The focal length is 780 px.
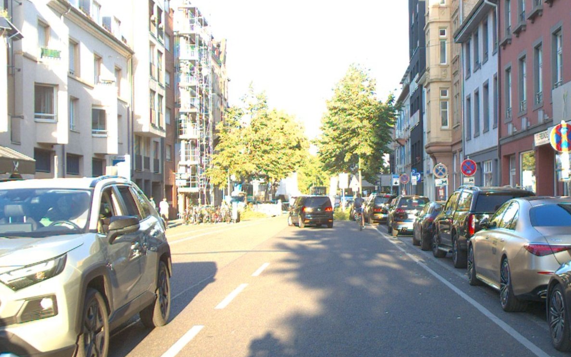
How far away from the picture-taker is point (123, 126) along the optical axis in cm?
4904

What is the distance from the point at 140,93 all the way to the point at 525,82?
2941cm

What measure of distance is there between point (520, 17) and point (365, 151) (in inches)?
1067

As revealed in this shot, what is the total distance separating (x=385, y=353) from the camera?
7.33m

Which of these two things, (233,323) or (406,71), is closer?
(233,323)

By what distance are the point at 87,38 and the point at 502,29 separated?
72.3 feet

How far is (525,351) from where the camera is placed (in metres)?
7.37

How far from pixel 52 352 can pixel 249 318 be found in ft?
13.3

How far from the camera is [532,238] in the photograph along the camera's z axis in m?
9.61

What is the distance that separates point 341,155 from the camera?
65.5 m

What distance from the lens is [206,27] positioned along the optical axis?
2775 inches

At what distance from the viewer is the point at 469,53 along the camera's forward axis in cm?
4036

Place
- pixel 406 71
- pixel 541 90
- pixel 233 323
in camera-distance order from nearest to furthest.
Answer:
pixel 233 323, pixel 541 90, pixel 406 71

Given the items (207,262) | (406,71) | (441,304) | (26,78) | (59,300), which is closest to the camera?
(59,300)

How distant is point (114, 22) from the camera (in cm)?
4740

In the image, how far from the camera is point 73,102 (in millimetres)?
40657

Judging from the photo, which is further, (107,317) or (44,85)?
(44,85)

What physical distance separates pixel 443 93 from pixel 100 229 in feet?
142

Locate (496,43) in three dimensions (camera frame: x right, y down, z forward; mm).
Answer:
(9206, -5625, 33304)

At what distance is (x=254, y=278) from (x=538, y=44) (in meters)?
16.1

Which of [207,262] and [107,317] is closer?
[107,317]

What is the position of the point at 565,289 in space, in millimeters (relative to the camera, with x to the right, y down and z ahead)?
(2840, 1077, 7648)

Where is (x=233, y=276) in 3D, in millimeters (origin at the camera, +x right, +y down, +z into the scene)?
(-979, 1766, 14751)
